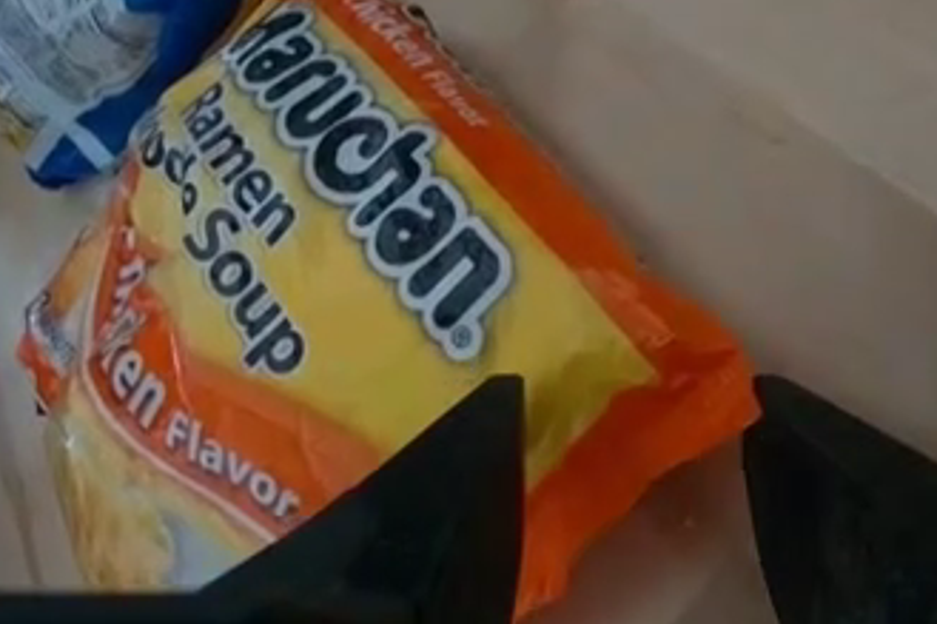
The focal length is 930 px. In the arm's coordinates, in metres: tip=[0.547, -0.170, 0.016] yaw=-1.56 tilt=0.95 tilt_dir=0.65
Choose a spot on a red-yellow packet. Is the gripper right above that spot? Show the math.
Red-yellow packet: pixel (343, 257)
Going straight down, the gripper lands at: (654, 423)
Gap right in the picture ≈ -0.033 m
Gap up in the picture ≈ 0.022 m
Picture right, in the arm's axes = (cos(yaw), sin(yaw)) = (cos(-1.56), sin(-1.56)) = (0.011, -1.000)
Picture up, in the arm's axes = (-sin(yaw), cos(yaw)) = (1.000, 0.011)
Move = gap right × picture right + gap up × picture up = -0.033 × (0.011, -1.000) + 0.022 × (1.000, 0.011) = (0.022, 0.033) m
Goal = tip + move = (0.547, -0.170) + (0.022, 0.033) = (0.569, -0.137) m
Length of the move = √(0.022² + 0.033²) = 0.040 m
Lined up (within 0.02 m)? 0.040 ≥ 0.02, so no
